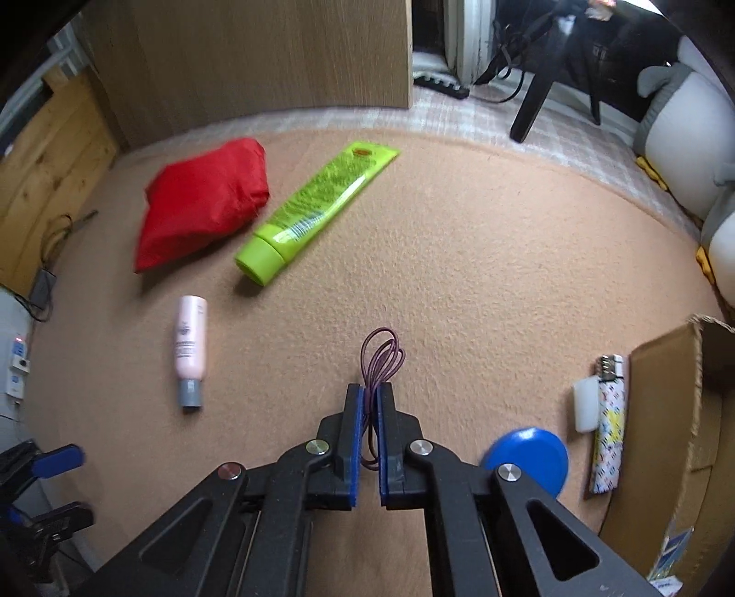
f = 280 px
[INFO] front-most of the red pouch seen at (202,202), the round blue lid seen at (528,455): the round blue lid
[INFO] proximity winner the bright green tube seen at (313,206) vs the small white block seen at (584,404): the small white block
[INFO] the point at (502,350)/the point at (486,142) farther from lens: the point at (486,142)
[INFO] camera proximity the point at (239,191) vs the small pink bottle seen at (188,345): the small pink bottle seen at (188,345)
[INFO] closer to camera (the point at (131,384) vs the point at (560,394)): the point at (560,394)
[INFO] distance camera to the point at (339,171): 19.4 centimeters
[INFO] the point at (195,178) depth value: 17.4 centimeters
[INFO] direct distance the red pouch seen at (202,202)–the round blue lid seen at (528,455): 26.1 centimeters
